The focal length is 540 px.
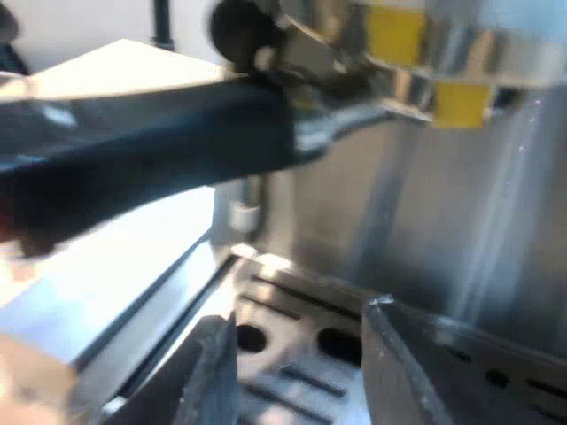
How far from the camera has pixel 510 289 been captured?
242mm

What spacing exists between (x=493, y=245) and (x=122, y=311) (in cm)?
17.2

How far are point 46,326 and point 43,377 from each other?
0.093 ft

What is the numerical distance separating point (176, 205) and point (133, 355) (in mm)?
121

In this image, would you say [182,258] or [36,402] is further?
[182,258]

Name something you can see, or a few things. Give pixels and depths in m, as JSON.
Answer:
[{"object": "espresso machine", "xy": [461, 230], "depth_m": 0.235}]

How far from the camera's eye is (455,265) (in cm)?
24.6

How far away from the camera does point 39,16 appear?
1169mm

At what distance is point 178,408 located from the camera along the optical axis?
8.5 cm

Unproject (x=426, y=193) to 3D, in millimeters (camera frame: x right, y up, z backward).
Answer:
(58, 12, -232)

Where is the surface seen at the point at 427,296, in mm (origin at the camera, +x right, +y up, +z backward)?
(65, -35, -260)

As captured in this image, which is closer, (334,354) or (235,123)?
(235,123)

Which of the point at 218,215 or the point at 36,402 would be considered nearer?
the point at 36,402

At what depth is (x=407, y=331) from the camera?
4.20 inches

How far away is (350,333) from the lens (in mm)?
256

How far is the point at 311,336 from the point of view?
25.3cm

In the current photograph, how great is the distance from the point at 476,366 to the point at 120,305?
169mm

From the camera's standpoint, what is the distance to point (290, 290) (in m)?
0.27
